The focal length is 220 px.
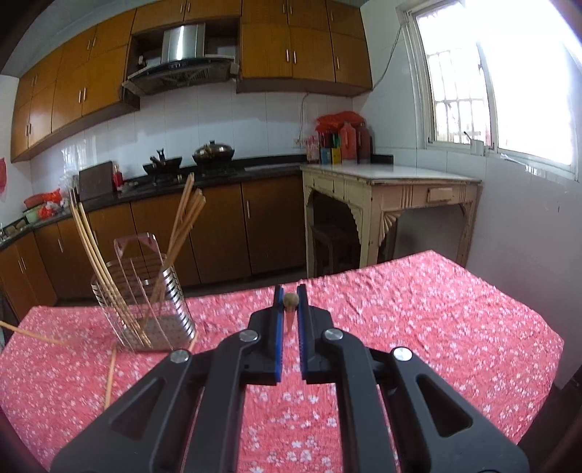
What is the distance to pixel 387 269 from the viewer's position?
1.638 ft

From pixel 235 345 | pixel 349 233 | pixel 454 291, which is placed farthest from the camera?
pixel 349 233

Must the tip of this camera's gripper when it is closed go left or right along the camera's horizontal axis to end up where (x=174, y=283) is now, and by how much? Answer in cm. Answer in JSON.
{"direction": "left", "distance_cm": 16.2}

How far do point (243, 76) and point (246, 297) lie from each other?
4.969 ft

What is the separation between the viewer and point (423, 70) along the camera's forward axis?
105.9cm

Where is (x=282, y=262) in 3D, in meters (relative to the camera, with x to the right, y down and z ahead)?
(-0.058, 0.184, 1.614)

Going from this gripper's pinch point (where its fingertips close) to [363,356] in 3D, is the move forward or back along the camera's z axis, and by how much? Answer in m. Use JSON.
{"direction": "back", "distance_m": 0.063}

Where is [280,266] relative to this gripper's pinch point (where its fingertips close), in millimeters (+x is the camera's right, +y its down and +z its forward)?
(-72, 175, 1492)

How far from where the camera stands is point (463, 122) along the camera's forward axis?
1.012 metres

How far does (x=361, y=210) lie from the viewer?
778mm

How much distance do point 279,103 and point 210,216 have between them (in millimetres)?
1185

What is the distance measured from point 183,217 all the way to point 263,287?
1308 millimetres

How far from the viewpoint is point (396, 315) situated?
0.345 meters

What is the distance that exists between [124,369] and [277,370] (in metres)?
0.333

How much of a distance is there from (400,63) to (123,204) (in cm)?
217.5

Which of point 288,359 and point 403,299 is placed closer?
point 288,359

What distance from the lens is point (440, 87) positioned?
1.069m

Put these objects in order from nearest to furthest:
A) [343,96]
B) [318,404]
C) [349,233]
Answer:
[318,404] → [349,233] → [343,96]

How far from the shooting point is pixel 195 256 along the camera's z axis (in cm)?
140.0

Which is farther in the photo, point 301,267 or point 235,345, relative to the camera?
point 301,267

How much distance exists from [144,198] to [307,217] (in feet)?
3.485

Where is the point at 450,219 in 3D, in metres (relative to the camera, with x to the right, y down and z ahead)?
(1.001, -0.113, 1.129)

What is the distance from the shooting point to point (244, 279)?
63.64 inches

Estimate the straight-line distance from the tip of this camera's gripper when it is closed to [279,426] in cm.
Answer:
17.9

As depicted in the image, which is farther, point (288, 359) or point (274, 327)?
point (288, 359)

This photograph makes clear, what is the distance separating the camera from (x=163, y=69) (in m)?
1.005

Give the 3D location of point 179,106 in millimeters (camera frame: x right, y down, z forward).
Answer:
(-934, -1099, 1479)
